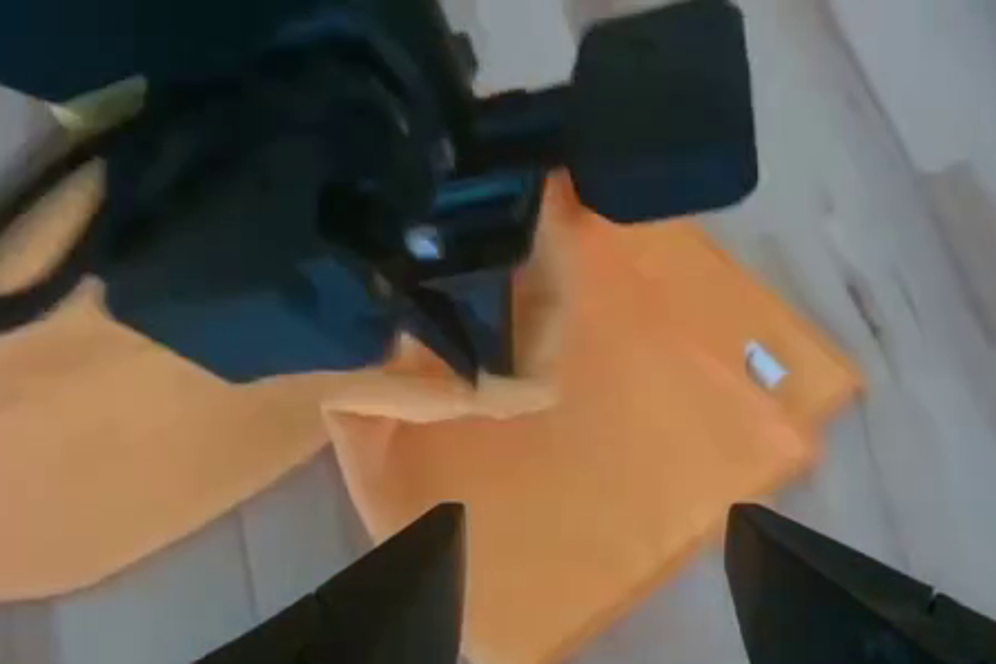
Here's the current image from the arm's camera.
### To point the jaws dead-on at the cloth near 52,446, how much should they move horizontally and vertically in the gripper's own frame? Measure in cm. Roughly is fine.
left: 23 centimeters and down: 8 centimeters

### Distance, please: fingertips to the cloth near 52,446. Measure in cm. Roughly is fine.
about 31 centimeters

